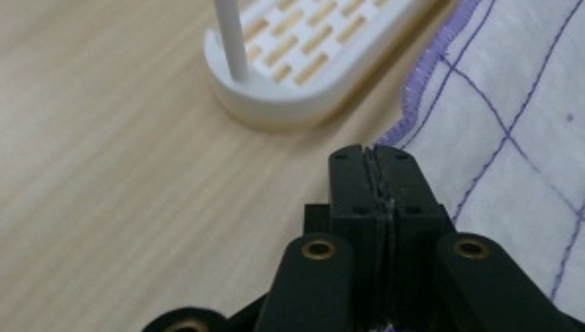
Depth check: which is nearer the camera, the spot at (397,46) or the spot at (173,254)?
The spot at (173,254).

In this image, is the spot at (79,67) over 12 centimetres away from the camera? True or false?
True.

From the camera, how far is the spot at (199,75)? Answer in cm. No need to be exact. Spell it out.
Twenty-one centimetres.

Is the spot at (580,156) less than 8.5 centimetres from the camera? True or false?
False.

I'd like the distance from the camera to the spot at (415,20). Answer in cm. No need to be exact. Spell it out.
Twenty-one centimetres.

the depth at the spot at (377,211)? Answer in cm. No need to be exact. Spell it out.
Eight centimetres.

